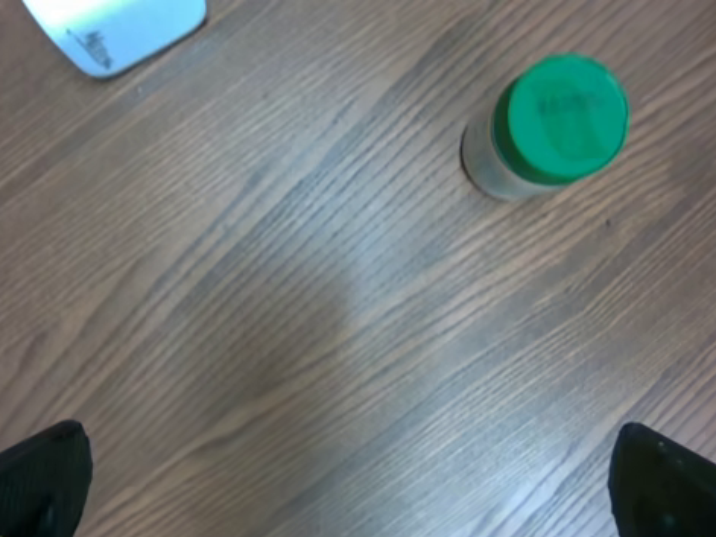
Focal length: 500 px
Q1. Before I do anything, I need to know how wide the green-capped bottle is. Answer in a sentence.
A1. A gripper closing on the green-capped bottle needs an opening of about 0.062 m.

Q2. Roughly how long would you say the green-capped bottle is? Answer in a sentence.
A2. Judging from the image, the green-capped bottle is about 0.096 m long.

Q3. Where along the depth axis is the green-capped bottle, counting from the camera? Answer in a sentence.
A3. The green-capped bottle lies at roughly 0.256 m from the camera.

